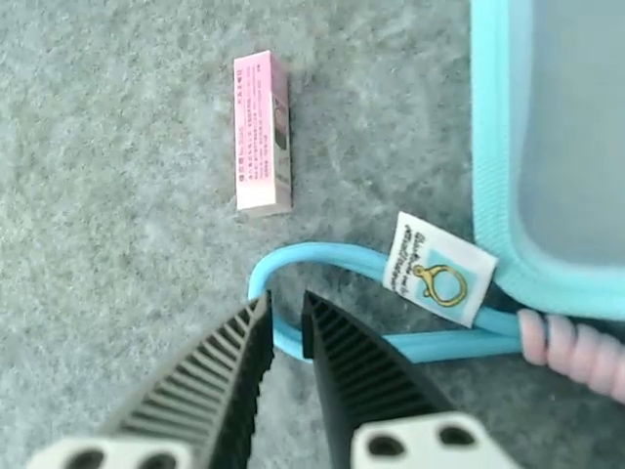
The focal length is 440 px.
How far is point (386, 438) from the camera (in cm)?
7.3
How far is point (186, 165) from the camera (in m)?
0.177
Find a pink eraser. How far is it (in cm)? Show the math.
Pixel: (261, 147)
Opposite edges: (259, 53), (264, 215)
Apparent size = √((264 − 259)² + (215 − 53)²) = 162 px
True size ≈ 5.7 cm
Distance from the camera = focal length × true size ÷ apparent size = 440 × 5.7 ÷ 162 = 15.5 cm
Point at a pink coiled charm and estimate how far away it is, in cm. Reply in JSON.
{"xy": [576, 344], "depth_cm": 11.0}
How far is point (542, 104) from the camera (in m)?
0.133
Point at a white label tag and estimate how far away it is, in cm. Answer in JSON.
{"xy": [439, 278], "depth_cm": 12.3}
